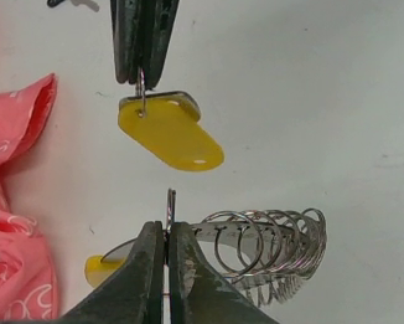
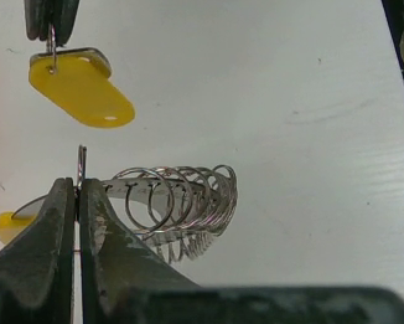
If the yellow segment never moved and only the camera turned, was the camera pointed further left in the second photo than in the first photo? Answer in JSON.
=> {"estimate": "no"}
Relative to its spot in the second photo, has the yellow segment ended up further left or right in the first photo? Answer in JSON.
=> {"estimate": "right"}
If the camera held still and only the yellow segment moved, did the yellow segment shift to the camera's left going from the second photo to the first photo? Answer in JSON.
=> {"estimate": "no"}
